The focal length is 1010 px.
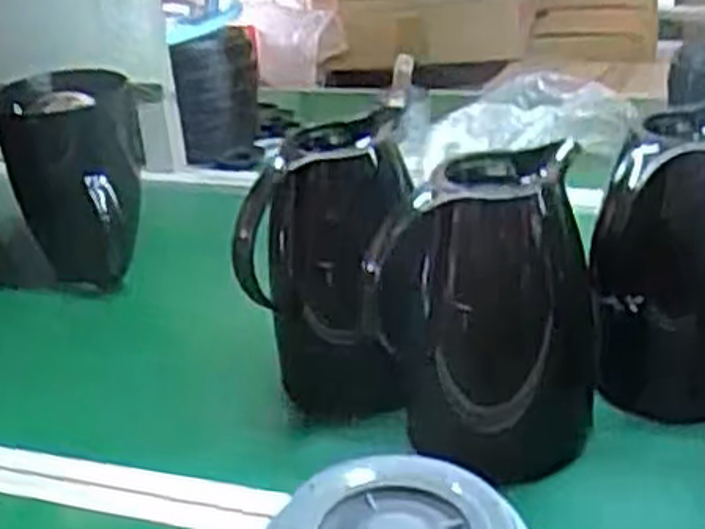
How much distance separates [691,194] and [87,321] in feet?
1.87

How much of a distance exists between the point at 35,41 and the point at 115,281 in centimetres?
40.3

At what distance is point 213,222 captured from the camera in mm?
1192

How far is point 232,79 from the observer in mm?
1223

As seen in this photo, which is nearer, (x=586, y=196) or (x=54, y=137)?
(x=54, y=137)

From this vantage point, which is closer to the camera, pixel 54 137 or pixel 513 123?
pixel 54 137

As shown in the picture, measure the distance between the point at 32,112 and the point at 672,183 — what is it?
1.882 ft

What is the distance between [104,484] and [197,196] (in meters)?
0.55

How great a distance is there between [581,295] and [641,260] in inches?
2.06

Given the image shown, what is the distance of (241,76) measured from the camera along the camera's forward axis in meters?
1.22

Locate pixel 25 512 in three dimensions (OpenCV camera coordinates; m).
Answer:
(-0.231, 0.176, 0.708)

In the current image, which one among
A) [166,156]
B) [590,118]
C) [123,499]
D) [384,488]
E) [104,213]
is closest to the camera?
[384,488]

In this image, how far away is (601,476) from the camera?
2.329ft

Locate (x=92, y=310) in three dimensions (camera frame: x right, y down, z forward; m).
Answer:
(-0.252, 0.045, 0.971)

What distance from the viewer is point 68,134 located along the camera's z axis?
0.95m

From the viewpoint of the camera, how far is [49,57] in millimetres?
1215

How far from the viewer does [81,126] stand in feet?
3.11

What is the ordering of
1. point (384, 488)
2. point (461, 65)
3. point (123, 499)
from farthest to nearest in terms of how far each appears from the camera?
point (461, 65)
point (123, 499)
point (384, 488)

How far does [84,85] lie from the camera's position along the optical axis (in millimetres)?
996

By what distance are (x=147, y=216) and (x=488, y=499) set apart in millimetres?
794

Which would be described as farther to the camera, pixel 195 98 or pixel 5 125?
pixel 195 98

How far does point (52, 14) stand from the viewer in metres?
1.18

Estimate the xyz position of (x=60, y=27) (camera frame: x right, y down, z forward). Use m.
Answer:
(-0.344, -0.279, 1.179)
